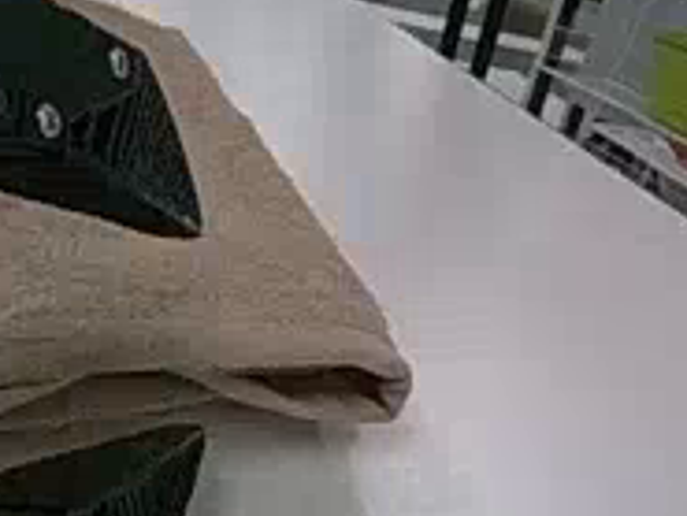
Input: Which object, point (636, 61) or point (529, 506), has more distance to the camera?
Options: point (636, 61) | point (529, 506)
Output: point (636, 61)
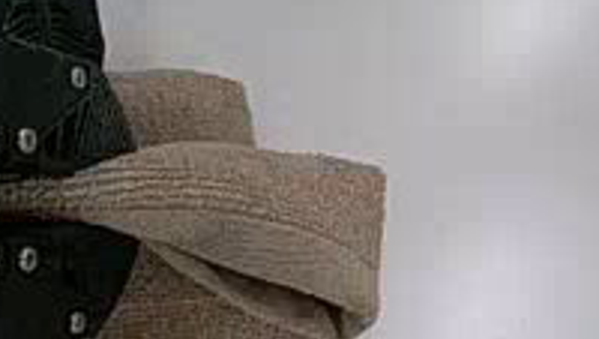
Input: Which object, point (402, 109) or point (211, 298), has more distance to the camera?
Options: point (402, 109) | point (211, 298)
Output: point (402, 109)
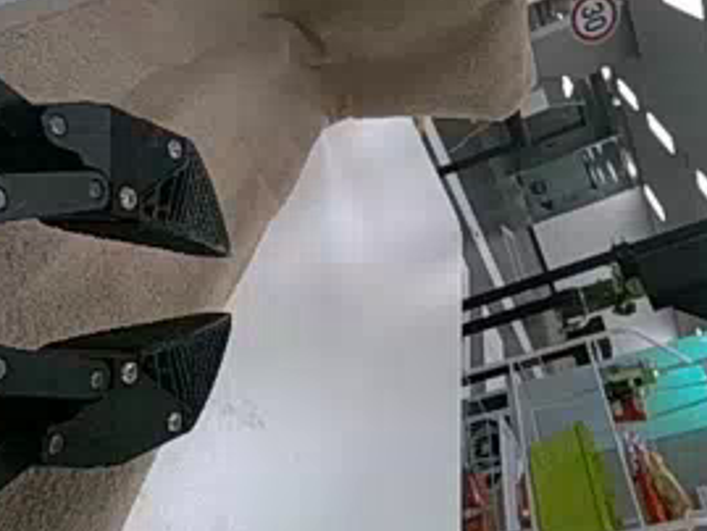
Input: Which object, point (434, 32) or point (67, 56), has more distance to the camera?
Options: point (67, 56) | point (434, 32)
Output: point (434, 32)
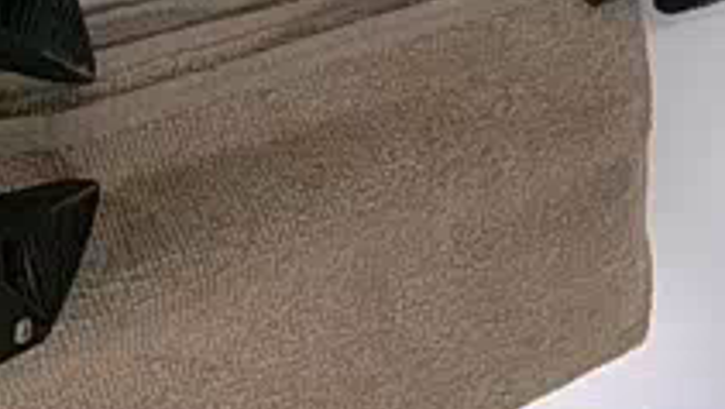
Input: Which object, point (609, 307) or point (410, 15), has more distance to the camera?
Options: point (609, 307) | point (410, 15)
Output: point (609, 307)
